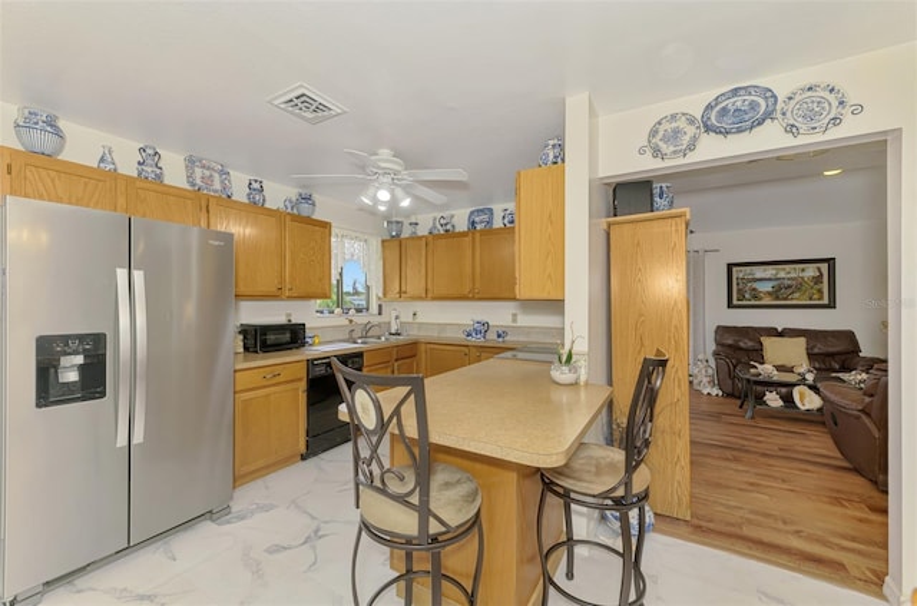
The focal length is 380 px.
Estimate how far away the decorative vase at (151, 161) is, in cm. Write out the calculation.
Endpoints: (150, 144), (150, 180)
Physical size ≈ 25.7 cm
Size in pixels = 180 - 144 = 36 px
Distance from the camera = focal length · physical size / size in pixels = 380 · 25.7 / 36 = 271.3 cm
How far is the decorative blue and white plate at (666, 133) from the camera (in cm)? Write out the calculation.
Endpoints: (639, 153), (699, 119)
Physical size ≈ 40.3 cm
Size in pixels = √((699 - 639)² + (153 - 119)²) = 69 px
Distance from the camera = focal length · physical size / size in pixels = 380 · 40.3 / 69 = 221.9 cm
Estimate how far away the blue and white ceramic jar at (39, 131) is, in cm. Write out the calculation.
Endpoints: (14, 132), (64, 132)
Physical size ≈ 29.5 cm
Size in pixels = 64 - 14 = 50 px
Distance from the camera = focal length · physical size / size in pixels = 380 · 29.5 / 50 = 224.2 cm
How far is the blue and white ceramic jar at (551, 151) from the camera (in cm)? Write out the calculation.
Endpoints: (551, 138), (551, 165)
Physical size ≈ 17.1 cm
Size in pixels = 165 - 138 = 27 px
Distance from the camera = focal length · physical size / size in pixels = 380 · 17.1 / 27 = 240.7 cm
